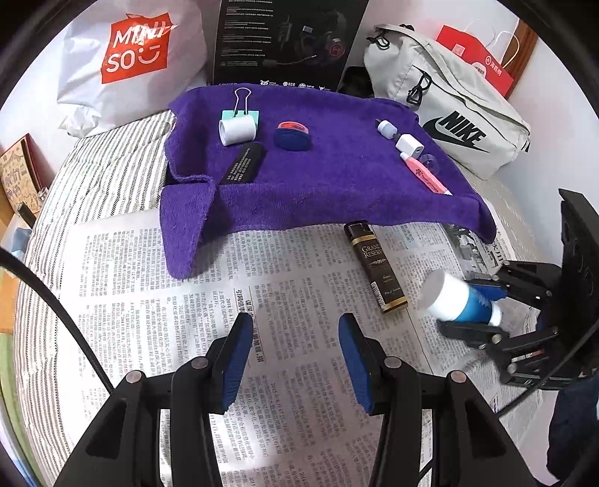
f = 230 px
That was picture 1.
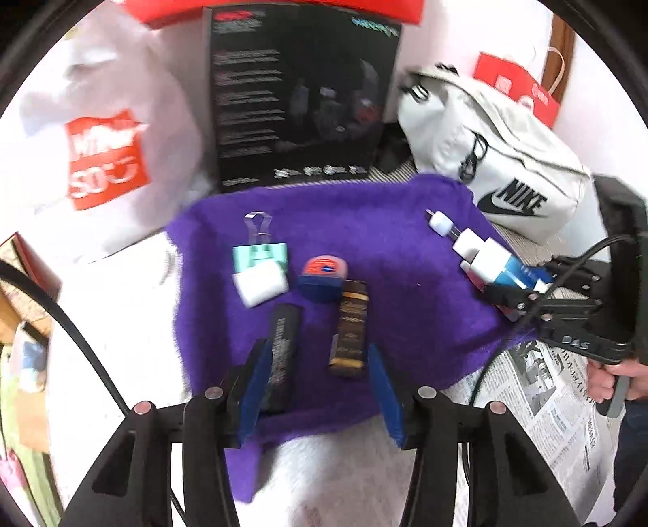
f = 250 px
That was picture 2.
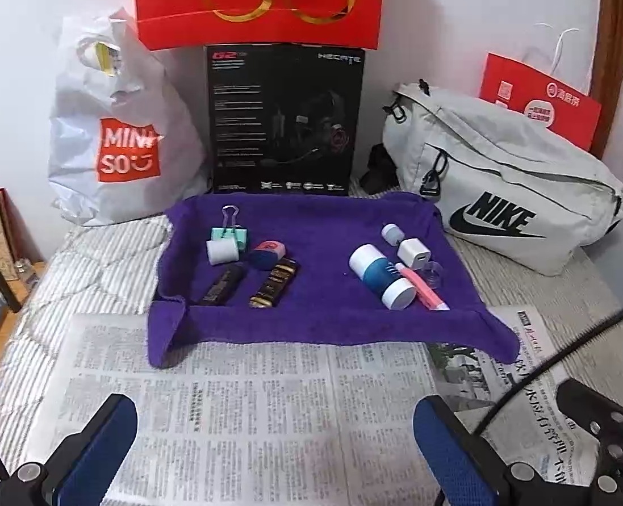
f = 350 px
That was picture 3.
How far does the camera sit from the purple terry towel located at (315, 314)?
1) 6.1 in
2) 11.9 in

2) 11.9 in

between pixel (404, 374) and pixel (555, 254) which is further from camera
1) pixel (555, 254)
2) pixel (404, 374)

1) pixel (555, 254)

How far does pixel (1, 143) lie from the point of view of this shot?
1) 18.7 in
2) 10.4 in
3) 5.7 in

1) 18.7 in

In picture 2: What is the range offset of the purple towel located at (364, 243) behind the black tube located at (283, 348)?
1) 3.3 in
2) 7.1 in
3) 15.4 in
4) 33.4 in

1) 3.3 in

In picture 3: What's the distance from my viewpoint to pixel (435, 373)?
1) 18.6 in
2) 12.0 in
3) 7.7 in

2) 12.0 in

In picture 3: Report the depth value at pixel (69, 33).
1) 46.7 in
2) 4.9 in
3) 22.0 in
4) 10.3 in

4) 10.3 in

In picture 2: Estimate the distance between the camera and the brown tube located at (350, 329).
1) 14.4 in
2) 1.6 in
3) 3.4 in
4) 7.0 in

4) 7.0 in

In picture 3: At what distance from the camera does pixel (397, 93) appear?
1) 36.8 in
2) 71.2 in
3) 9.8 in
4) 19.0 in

4) 19.0 in

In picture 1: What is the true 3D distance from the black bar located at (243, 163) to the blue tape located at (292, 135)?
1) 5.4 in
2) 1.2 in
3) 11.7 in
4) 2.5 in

4) 2.5 in

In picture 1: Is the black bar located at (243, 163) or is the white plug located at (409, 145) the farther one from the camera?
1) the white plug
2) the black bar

1) the white plug

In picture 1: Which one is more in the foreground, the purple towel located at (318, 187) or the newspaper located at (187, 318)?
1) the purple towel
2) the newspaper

2) the newspaper

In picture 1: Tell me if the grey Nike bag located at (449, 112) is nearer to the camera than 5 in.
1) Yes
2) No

2) No

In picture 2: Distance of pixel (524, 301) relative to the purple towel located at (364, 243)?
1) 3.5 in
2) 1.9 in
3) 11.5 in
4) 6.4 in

4) 6.4 in

